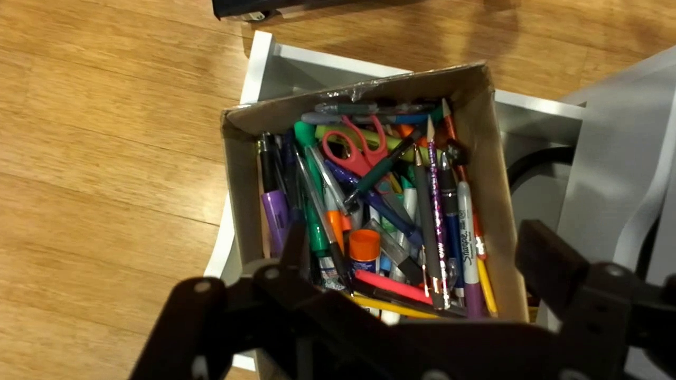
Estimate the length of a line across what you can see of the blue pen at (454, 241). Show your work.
Actual size: about 13.1 cm
Endpoints: (444, 151), (461, 301)
Size in pixels = sqrt((461 - 444)^2 + (301 - 151)^2) = 151 px
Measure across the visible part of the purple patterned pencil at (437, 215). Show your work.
Actual size: about 16.2 cm
Endpoints: (428, 116), (447, 308)
Size in pixels = sqrt((447 - 428)^2 + (308 - 116)^2) = 193 px
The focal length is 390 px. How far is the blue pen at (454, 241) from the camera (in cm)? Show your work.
Depth = focal length * actual size / size in pixels = 390 * 13.1 / 151 = 33.8 cm
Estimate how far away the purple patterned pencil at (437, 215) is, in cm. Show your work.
Depth = focal length * actual size / size in pixels = 390 * 16.2 / 193 = 32.7 cm
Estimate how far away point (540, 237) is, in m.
0.143
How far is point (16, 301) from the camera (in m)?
0.877
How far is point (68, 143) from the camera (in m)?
0.872
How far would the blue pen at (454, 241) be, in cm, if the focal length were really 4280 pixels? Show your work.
Depth = focal length * actual size / size in pixels = 4280 * 13.1 / 151 = 371.3 cm
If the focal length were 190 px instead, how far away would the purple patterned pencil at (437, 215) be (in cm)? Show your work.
Depth = focal length * actual size / size in pixels = 190 * 16.2 / 193 = 15.9 cm
